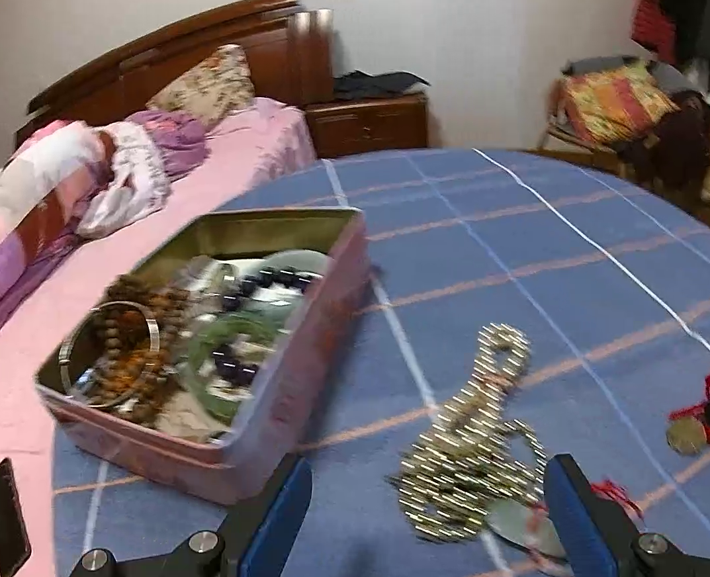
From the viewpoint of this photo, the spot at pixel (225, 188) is 97.1 centimeters away.
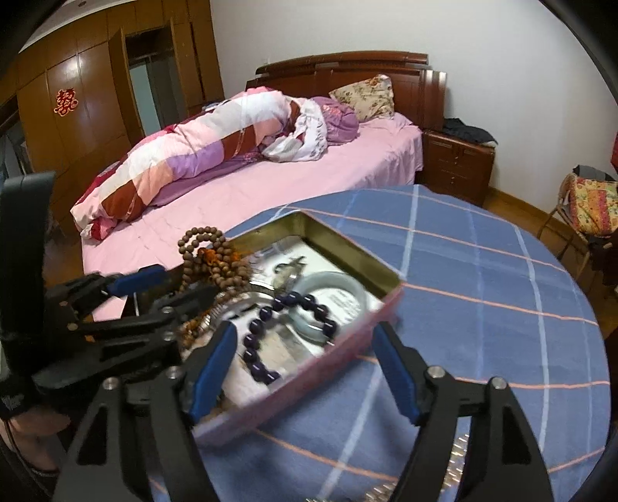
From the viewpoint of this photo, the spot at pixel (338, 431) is 13.3 centimeters away.
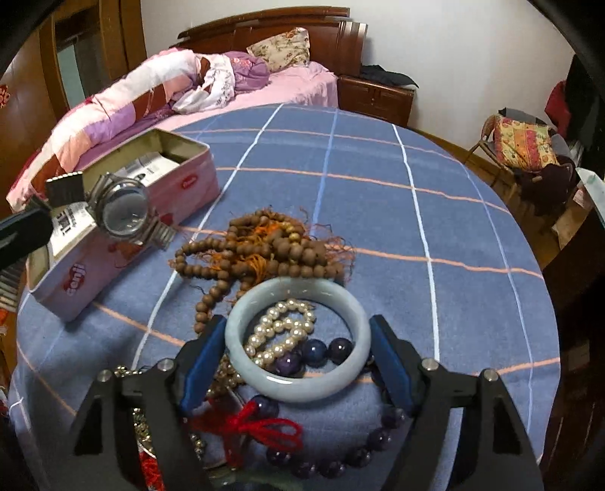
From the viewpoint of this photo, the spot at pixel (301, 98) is 91.9 centimeters away.
